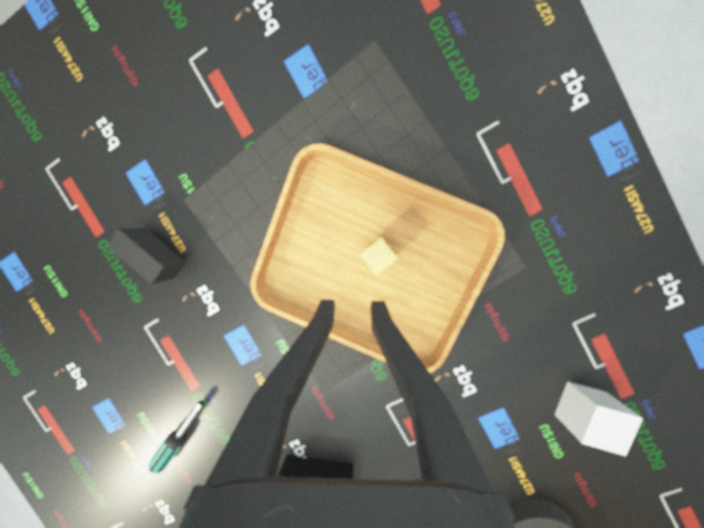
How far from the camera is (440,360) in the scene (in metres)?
0.303

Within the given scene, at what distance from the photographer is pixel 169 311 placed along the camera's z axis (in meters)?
0.364

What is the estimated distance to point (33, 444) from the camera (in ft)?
1.369

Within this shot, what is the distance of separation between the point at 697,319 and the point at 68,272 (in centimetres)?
78.1

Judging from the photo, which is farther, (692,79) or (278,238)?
(692,79)

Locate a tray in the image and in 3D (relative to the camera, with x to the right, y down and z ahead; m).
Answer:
(347, 222), at (-0.006, -0.050, 0.320)

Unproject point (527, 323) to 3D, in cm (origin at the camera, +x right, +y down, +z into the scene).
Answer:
(20.7, 7.1, 31.7)

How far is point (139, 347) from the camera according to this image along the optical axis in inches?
14.79

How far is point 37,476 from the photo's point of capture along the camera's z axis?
425mm

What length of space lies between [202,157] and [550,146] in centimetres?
40.1

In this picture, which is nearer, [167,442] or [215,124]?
[215,124]

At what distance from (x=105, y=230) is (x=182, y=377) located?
22.3cm

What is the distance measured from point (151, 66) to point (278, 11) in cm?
16.6

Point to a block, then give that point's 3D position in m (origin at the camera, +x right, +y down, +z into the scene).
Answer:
[378, 256], at (0.029, -0.008, 0.291)

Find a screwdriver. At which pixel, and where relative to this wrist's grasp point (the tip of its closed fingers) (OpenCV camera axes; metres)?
(172, 443), offset (-0.243, 0.215, 0.193)

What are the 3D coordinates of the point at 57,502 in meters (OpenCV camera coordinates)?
(-0.469, 0.379, 0.428)

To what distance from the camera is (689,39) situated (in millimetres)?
984

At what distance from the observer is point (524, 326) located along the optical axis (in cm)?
31.8

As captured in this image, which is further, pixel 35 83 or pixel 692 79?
pixel 692 79

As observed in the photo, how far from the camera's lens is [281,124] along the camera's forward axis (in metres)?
0.316
